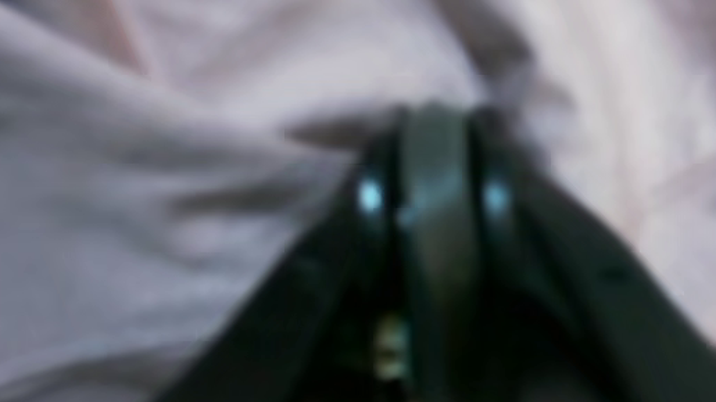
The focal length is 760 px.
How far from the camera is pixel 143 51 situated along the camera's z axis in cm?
12.5

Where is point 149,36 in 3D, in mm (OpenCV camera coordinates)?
(-32, -26, 126)

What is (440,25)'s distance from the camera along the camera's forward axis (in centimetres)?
12.5

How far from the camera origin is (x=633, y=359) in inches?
2.61

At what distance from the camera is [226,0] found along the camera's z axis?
0.411 ft

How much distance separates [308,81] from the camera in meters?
0.124

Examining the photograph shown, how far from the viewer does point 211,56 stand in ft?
0.411

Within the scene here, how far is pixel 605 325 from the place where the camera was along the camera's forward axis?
71 millimetres

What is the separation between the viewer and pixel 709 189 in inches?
4.95

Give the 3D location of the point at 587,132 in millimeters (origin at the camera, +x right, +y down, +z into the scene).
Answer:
(38, -11, 121)

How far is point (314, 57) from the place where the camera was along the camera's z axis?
0.409 feet
